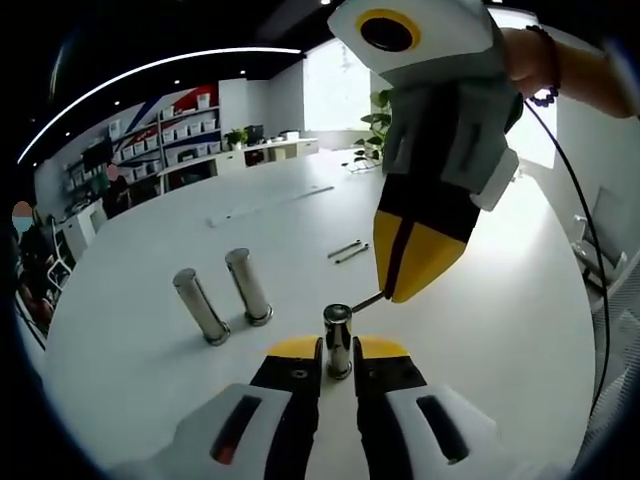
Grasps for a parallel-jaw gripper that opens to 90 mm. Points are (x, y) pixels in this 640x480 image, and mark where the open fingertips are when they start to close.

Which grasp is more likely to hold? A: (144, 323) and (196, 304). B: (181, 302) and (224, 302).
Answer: B

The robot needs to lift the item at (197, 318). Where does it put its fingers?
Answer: [[178, 320], [221, 294]]

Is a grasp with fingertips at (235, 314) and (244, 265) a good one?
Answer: Yes

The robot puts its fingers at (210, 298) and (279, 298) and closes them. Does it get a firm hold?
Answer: No

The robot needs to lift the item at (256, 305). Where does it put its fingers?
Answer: [[241, 313], [256, 264]]

